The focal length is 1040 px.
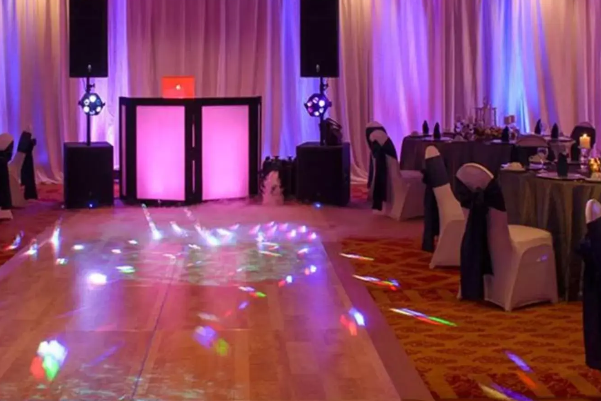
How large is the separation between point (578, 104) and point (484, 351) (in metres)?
8.76

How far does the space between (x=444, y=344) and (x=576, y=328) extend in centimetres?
91

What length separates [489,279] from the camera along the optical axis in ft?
22.6

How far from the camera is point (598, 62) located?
13.8 meters

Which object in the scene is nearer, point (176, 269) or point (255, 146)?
point (176, 269)

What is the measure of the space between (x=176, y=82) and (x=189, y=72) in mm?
1435

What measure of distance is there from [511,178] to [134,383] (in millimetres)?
3562

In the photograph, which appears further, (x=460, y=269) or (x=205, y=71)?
(x=205, y=71)

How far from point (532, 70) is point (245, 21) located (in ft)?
12.3

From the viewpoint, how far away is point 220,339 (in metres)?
5.89

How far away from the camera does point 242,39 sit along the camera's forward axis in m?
13.5

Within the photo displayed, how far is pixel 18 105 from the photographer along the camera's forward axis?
13.3 meters

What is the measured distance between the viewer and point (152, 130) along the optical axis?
11.2 m

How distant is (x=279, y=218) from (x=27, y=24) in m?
4.93

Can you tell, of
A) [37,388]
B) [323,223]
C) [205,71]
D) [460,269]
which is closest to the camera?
[37,388]

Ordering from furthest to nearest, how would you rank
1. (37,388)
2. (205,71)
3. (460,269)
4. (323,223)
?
(205,71), (323,223), (460,269), (37,388)

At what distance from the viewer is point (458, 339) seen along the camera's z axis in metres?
6.03

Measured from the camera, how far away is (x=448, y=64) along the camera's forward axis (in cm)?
1363

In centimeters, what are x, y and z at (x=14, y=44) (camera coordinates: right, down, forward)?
(-372, -203, 1320)

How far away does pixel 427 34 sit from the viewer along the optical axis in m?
13.6

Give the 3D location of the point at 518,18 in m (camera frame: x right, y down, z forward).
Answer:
(2.77, -2.35, 13.74)

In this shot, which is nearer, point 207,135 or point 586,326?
point 586,326

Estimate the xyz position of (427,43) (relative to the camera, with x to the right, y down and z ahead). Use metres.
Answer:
(1.61, -2.03, 13.62)
